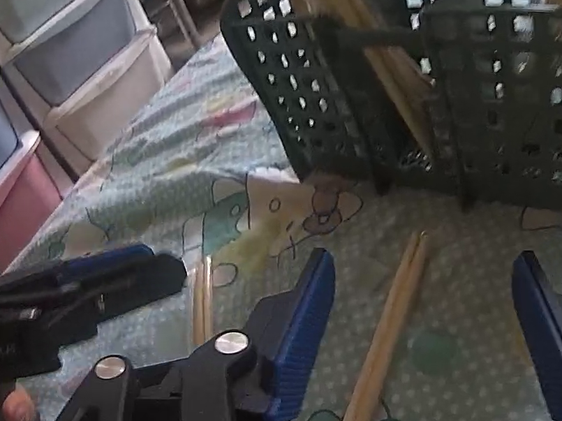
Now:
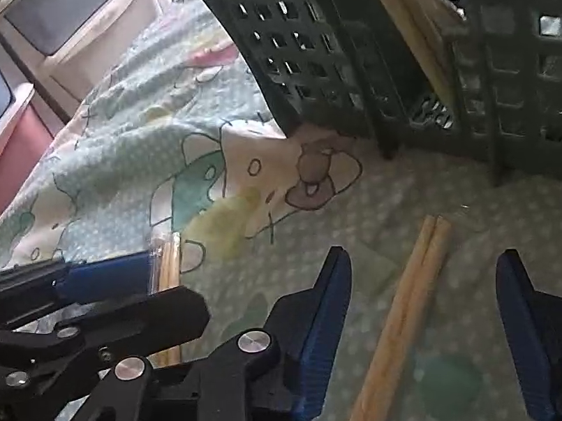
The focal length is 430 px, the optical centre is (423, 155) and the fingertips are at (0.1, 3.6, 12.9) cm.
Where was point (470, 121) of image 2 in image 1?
[443, 163]
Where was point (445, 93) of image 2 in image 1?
[424, 143]
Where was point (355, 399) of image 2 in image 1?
[362, 365]
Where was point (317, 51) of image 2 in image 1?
[329, 113]
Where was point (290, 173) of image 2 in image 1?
[305, 207]
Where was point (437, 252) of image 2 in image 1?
[421, 258]
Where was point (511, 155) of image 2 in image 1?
[473, 185]
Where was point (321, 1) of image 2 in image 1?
[336, 76]
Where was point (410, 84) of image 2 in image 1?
[399, 136]
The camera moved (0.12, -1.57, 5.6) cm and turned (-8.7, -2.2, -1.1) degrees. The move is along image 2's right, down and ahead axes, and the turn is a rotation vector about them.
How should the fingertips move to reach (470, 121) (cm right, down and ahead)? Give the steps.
In image 1: (443, 163)
Lens distortion: small
Corrected for the turn = (443, 163) rotated by (8.7, 2.2, 1.1) degrees = (460, 98)
Shift in y = 98 - 121 = -23 px
Pixels from centre = 98 - 155 = -57 px
Depth = (focal length * move down - pixels from centre * move ahead) / shift = (430 * (-1.57) - (-57) * 5.6) / (-23) = (-675.1 - (-319.2)) / (-23) = -355.9 / (-23) = 15.5 cm
Right of the camera = (x - centre x) * depth / focal length = (470 - 423) * 15.5 / 430 = 1.7 cm
Down from the camera = (y - centre y) * depth / focal length = (121 - 155) * 15.5 / 430 = -1.2 cm
Offset = (right, down, depth) - fingertips = (1.7, -1.2, 15.5) - (0.1, 3.6, 12.9) = (1.6, -4.8, 2.6) cm
If I closed now, would that point be between the fingertips? no
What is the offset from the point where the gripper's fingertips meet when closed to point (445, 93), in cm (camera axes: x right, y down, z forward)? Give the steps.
In image 1: (424, 143)
Lens distortion: small
Corrected for the turn = (424, 143) rotated by (8.7, 2.2, 1.1) degrees = (442, 77)
Shift in y = 77 - 93 = -16 px
Pixels from centre = 77 - 155 = -78 px
Depth = (focal length * move down - pixels from centre * move ahead) / shift = (430 * (-1.57) - (-78) * 5.6) / (-16) = (-675.1 - (-436.8)) / (-16) = -238.3 / (-16) = 14.9 cm
Right of the camera = (x - centre x) * depth / focal length = (445 - 423) * 14.9 / 430 = 0.8 cm
Down from the camera = (y - centre y) * depth / focal length = (93 - 155) * 14.9 / 430 = -2.1 cm
Offset = (right, down, depth) - fingertips = (0.8, -2.1, 14.9) - (0.1, 3.6, 12.9) = (0.7, -5.7, 2.0) cm
If I closed now, would that point be between the fingertips? no
